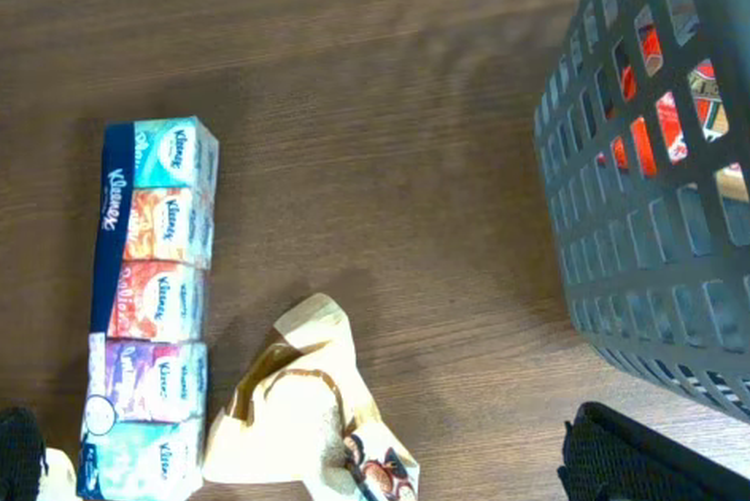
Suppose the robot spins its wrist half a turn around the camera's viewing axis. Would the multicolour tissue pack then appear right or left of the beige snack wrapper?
Right
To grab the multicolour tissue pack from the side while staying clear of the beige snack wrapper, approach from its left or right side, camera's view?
Left
